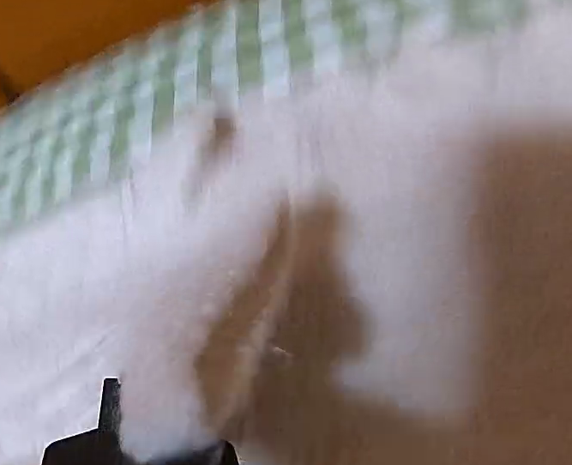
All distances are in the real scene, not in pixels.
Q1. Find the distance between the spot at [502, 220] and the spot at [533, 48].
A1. The segment joining the spot at [502, 220] and the spot at [533, 48] has a length of 8.7 centimetres.

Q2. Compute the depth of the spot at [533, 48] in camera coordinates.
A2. The spot at [533, 48] is at a depth of 19.4 centimetres.

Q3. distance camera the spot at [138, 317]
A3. The spot at [138, 317] lies at roughly 18.5 centimetres from the camera.

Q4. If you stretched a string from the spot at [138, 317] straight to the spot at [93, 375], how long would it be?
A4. As the crow flies, the spot at [138, 317] to the spot at [93, 375] is 2.8 centimetres.

